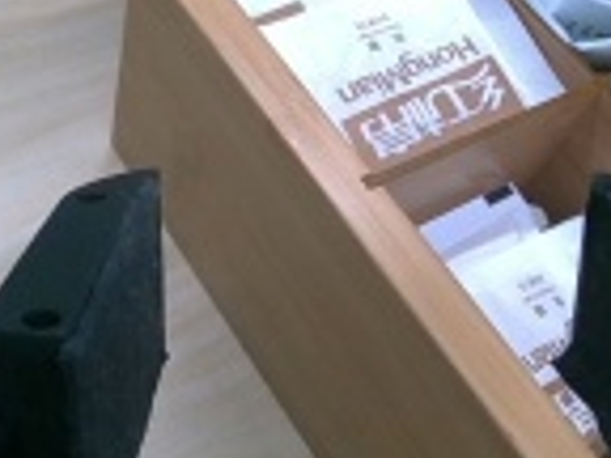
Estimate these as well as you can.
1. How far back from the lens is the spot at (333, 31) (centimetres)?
21.6
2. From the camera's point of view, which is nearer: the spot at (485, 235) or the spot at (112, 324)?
spot at (112, 324)
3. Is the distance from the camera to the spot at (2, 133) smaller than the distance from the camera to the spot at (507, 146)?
no
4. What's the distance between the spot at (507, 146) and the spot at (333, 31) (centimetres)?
4.9
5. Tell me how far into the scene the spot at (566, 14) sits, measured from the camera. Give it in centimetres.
23.6
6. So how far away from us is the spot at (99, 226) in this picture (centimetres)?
8.9
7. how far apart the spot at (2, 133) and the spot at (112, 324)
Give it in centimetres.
19.3
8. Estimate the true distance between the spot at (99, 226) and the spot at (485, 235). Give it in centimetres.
13.8
